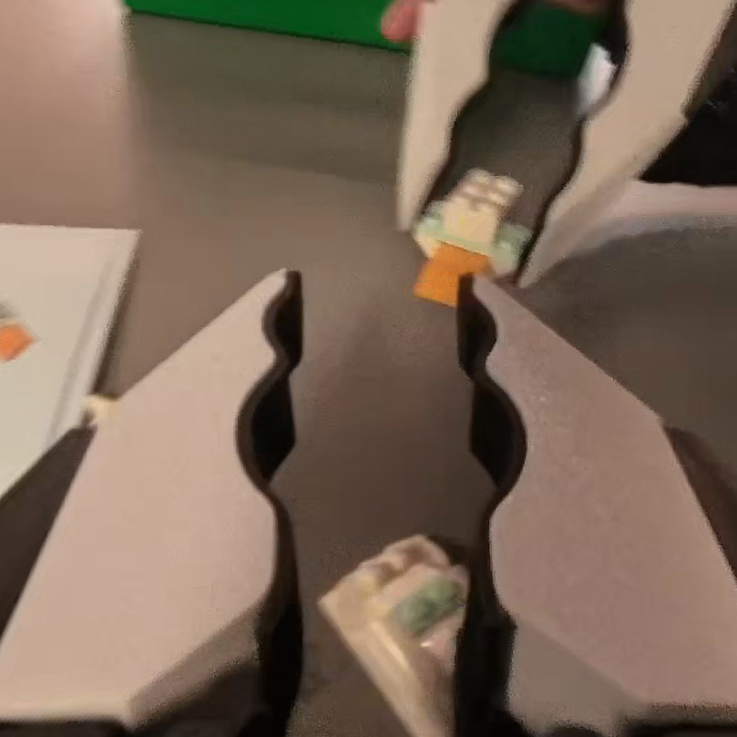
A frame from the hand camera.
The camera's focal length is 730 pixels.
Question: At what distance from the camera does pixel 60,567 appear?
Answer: 7.7cm

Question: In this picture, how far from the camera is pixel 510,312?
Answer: 11.8cm

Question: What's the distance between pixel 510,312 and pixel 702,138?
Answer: 24.3cm

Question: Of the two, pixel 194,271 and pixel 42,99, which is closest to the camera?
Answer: pixel 194,271

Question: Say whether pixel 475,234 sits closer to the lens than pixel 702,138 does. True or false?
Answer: true

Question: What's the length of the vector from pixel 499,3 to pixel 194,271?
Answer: 13.7cm

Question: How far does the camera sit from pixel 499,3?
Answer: 19.7cm

